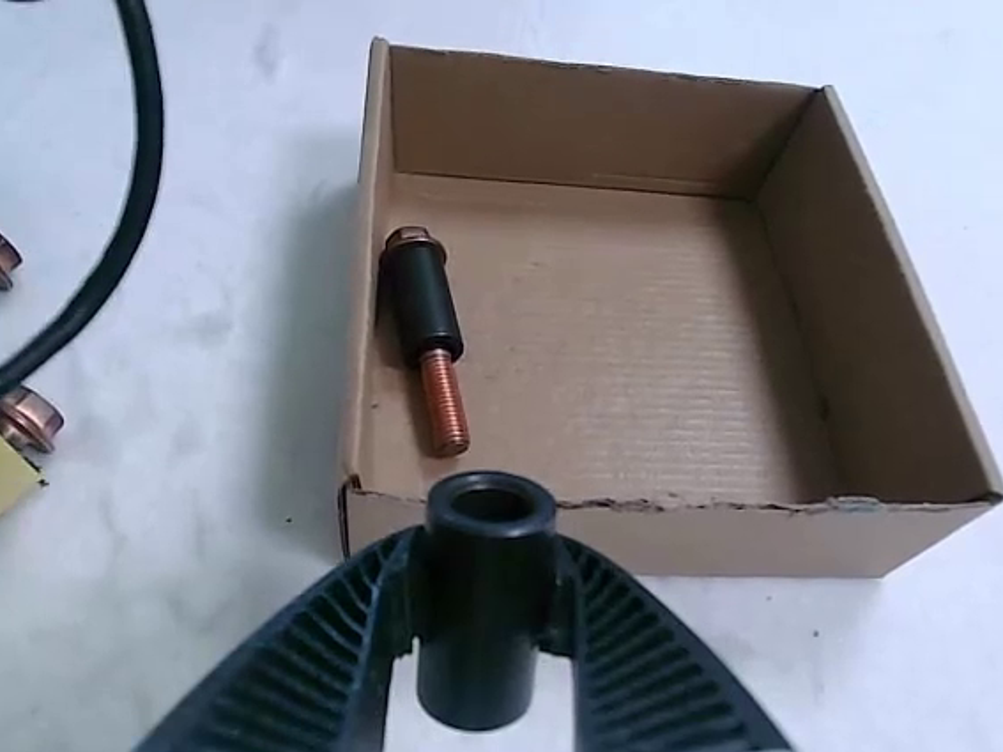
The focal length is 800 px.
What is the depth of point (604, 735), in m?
0.086
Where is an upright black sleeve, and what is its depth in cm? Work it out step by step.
Pixel: (487, 611)
Endpoints: (483, 730), (497, 472)
Span in the image = √((497 - 483)² + (730 - 472)²) = 258 px
Real span ≈ 4.4 cm
Depth = focal length × real span / span in the image = 800 × 4.4 / 258 = 13.6 cm
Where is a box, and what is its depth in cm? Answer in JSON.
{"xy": [676, 529], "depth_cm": 19.6}
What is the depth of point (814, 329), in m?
0.274
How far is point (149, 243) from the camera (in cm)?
26.9
